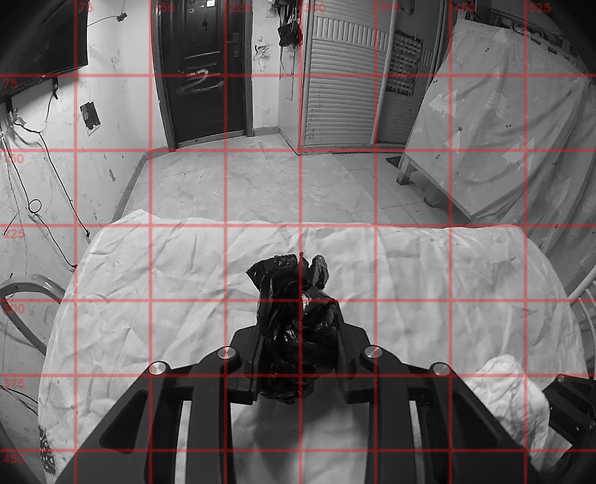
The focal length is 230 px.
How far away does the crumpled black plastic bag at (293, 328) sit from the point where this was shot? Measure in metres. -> 0.09 m, roughly.
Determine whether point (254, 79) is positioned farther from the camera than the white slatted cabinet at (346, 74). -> Yes
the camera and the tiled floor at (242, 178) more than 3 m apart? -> No
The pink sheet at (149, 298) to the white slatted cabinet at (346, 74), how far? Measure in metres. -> About 1.96 m, straight-line.
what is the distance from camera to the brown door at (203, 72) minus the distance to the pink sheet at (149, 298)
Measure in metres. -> It's 1.35 m deeper.
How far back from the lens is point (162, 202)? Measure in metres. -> About 1.39 m.
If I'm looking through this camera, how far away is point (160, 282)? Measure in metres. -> I'd say 0.14 m.
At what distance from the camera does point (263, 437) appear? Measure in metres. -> Roughly 0.09 m.
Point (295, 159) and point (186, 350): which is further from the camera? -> That's point (295, 159).
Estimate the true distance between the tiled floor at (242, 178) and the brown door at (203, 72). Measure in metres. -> The distance is about 1.24 m.
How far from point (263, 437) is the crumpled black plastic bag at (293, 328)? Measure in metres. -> That's roughly 0.07 m.
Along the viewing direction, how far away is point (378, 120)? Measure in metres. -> Roughly 1.76 m.
